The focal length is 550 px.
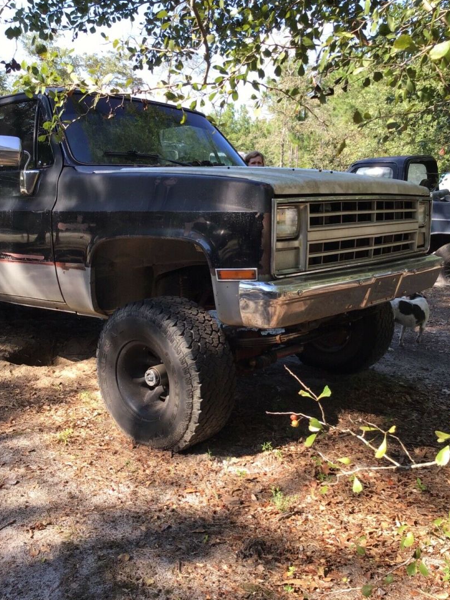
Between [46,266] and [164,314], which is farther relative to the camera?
[46,266]

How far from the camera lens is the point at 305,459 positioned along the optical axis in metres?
3.16

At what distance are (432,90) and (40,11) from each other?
12.7 feet

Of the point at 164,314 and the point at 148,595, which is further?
the point at 164,314

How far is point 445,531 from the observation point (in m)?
2.33

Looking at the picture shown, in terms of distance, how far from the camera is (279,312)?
2.65 metres

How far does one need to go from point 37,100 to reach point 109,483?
8.88 feet

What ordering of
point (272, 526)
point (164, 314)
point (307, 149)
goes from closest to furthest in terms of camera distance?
point (272, 526) < point (164, 314) < point (307, 149)

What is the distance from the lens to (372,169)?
27.9ft

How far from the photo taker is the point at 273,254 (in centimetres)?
275

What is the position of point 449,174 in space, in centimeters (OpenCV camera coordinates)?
(428, -239, 1042)

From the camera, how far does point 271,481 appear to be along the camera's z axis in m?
2.96

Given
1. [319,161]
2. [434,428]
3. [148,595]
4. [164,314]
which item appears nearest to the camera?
[148,595]

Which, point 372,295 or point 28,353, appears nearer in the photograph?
point 372,295

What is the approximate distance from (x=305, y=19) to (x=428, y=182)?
5673mm

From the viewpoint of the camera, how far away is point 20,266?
13.0 ft

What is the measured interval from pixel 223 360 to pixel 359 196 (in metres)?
1.25

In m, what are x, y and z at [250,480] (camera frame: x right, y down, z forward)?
(0.14, 0.99, 2.98)

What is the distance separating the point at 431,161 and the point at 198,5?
6.06 m

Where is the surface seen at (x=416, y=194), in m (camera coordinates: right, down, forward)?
(1.31, -0.73, 3.77)

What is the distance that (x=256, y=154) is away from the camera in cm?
596

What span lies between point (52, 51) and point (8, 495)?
2.39 metres

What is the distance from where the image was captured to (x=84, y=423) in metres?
3.65
